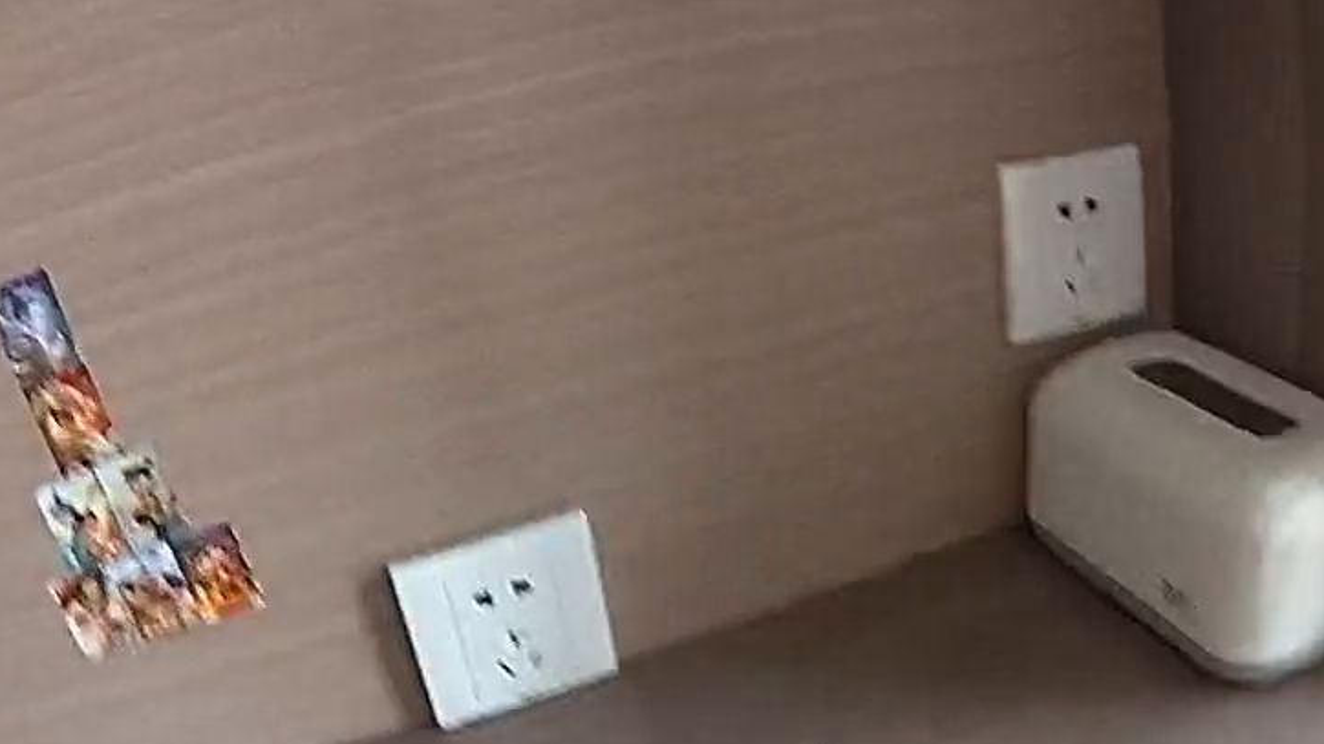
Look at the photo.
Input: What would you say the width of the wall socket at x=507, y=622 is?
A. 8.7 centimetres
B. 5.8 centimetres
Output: A
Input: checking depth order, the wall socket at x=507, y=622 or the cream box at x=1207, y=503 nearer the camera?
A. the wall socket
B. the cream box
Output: B
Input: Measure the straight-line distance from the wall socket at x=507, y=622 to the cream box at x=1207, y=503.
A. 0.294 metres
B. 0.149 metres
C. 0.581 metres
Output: A
